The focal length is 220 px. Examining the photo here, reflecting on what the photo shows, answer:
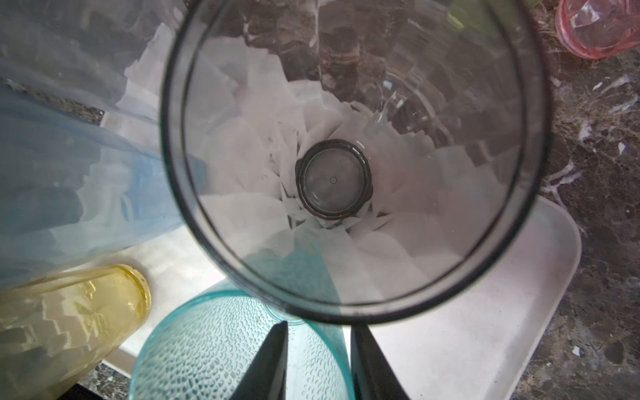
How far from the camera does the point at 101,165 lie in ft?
0.353

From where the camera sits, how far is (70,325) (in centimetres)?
13.1

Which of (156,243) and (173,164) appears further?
(156,243)

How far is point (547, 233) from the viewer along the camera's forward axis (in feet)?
0.589

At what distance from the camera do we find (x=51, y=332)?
12.2cm

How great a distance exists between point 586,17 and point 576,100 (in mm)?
59

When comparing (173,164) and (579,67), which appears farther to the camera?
(579,67)

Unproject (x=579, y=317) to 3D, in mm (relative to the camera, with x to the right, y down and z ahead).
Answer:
(216, 84, 184)

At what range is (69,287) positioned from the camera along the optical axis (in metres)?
0.144

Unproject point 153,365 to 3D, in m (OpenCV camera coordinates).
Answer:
(-0.055, 0.050, 0.076)

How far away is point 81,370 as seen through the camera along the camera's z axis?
0.139 meters

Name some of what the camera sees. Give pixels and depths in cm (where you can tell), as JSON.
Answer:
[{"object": "teal glass", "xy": [214, 346]}, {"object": "smoky grey glass", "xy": [346, 103]}, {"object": "tray", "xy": [468, 311], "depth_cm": 18.4}]

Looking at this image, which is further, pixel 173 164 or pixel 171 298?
pixel 171 298

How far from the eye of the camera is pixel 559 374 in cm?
18.6

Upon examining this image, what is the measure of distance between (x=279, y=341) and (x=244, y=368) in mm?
28

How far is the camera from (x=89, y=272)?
167mm

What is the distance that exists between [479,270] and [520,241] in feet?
0.611

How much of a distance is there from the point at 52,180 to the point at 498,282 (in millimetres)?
274
